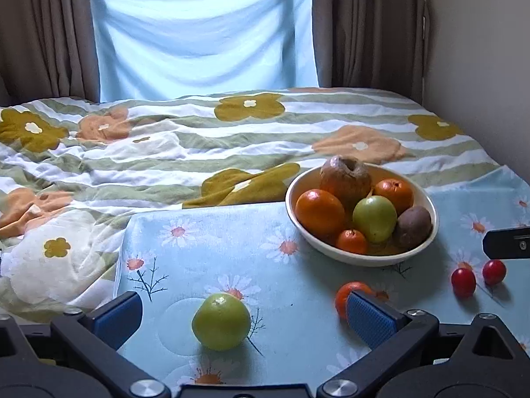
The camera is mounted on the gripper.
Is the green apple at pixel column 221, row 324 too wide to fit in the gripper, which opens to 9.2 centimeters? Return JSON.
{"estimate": false}

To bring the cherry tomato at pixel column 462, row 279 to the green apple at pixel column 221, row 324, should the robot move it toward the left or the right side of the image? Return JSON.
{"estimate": "left"}

